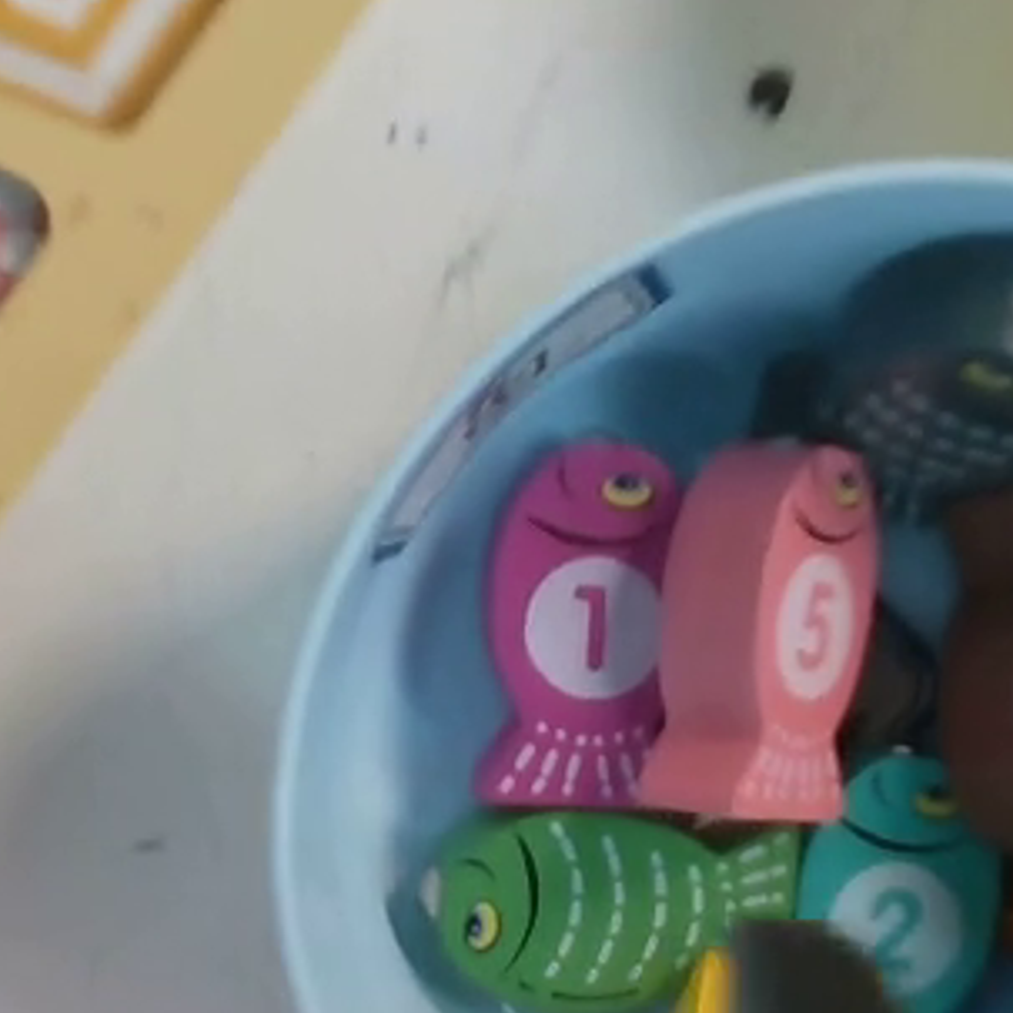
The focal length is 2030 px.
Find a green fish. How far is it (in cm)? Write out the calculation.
Position in the image: (576, 911)
Edges: (429, 914), (790, 914)
Apparent size = 790 - 429 = 361 px
True size ≈ 3.7 cm
Distance = focal length * true size / apparent size = 2030 * 3.7 / 361 = 20.8 cm
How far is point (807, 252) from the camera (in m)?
0.191
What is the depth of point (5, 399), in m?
0.222
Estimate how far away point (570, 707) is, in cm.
21.3
